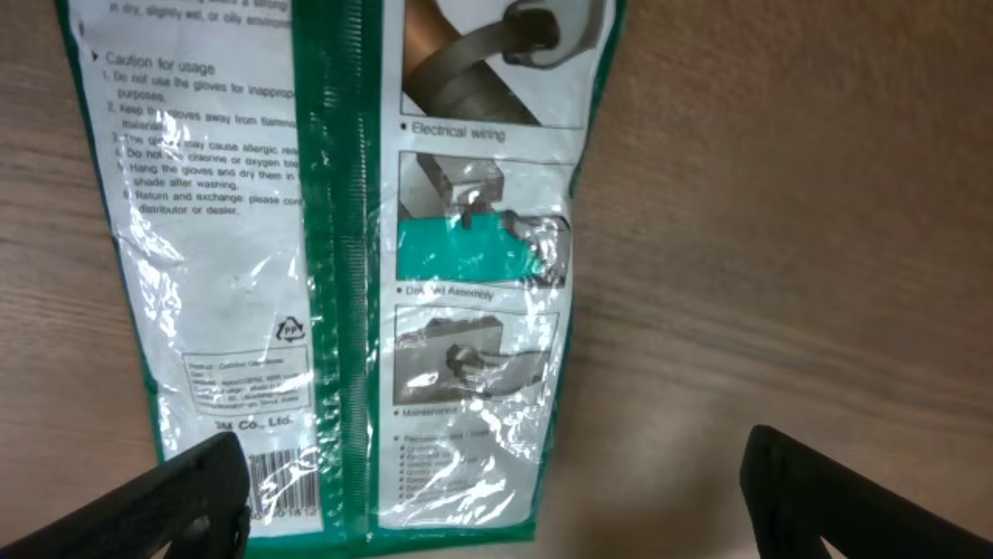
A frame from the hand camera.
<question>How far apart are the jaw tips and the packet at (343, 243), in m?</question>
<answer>0.075 m</answer>
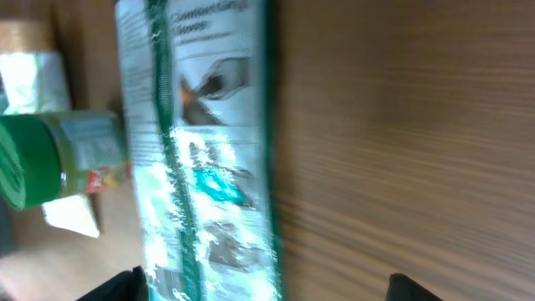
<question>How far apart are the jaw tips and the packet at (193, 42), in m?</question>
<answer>0.145 m</answer>
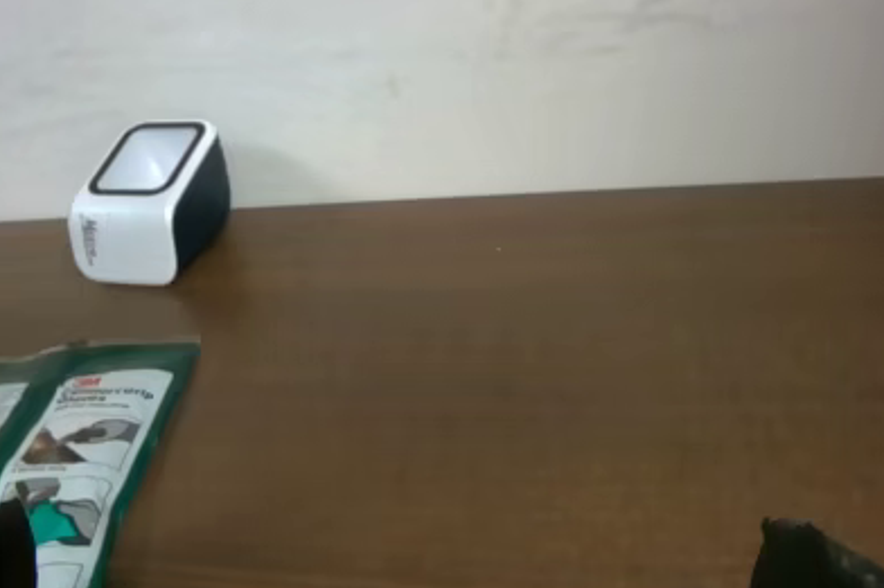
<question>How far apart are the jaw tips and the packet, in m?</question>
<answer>0.319 m</answer>
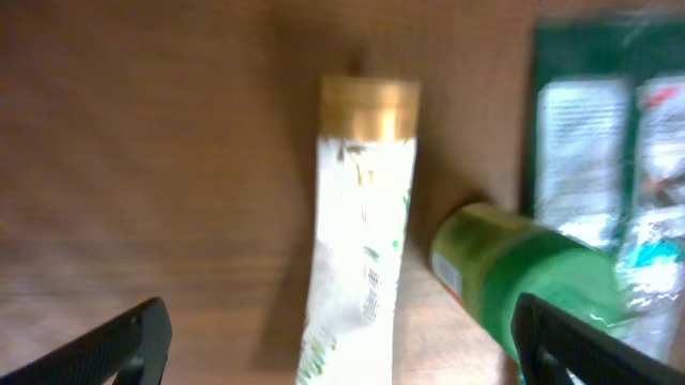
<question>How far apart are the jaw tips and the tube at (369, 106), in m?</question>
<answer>0.098 m</answer>
